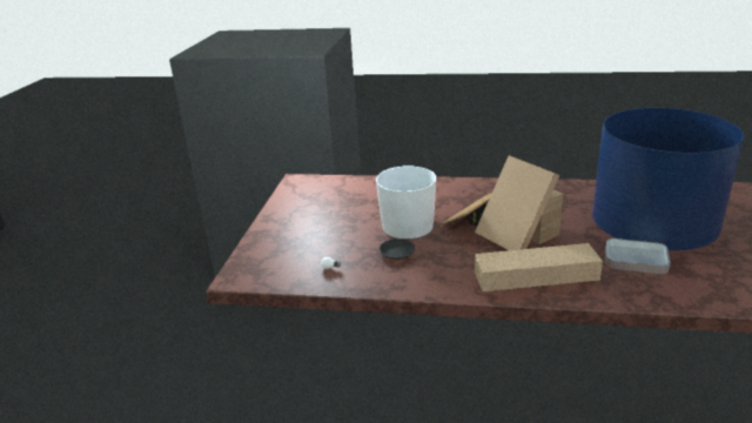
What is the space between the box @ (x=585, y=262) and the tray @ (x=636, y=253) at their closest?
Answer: About 3.1 centimeters
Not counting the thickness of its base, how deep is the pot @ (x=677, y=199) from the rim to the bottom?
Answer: About 19.3 centimeters
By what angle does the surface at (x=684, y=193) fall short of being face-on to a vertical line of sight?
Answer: About 90 degrees
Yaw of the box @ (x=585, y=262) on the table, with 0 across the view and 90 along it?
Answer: About 5 degrees
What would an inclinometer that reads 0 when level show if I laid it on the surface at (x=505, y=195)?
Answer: About 58 degrees
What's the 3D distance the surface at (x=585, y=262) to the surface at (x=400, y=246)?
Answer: About 35.1 centimeters
